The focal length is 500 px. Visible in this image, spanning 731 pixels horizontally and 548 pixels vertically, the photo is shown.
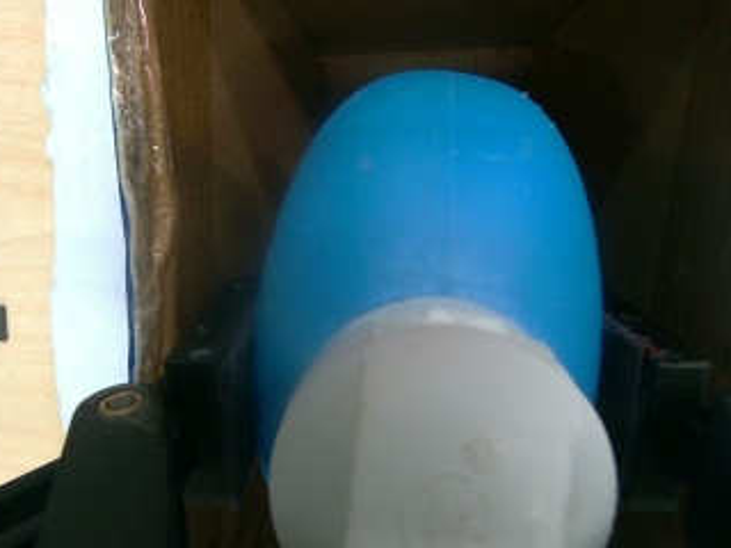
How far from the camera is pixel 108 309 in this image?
25.3 cm

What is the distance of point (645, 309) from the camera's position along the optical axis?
8.8cm

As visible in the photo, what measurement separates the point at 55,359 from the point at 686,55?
0.30 m

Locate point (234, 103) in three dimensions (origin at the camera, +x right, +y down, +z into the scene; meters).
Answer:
(-0.029, -0.037, 0.108)

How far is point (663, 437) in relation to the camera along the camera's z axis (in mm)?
73

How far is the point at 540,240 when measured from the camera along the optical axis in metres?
0.07

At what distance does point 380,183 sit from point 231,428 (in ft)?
0.14

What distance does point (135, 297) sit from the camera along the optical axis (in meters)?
0.08

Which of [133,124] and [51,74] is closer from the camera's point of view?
[133,124]

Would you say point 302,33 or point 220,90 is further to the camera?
point 302,33

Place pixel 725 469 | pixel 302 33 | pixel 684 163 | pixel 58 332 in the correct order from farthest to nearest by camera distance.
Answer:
pixel 58 332, pixel 302 33, pixel 684 163, pixel 725 469

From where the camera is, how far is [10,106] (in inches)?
10.01

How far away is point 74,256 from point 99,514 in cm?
23.6

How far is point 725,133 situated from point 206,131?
0.300ft

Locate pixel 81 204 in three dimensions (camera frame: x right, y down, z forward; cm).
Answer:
(-14.2, -3.5, 24.5)

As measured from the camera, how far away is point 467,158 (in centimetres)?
7.6

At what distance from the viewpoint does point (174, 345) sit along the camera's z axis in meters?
0.07

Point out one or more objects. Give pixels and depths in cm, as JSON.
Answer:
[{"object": "blue bottle", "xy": [435, 206], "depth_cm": 7.3}, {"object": "white cap", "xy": [446, 434], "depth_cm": 5.4}, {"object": "open cardboard box", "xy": [206, 172], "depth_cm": 9.5}]
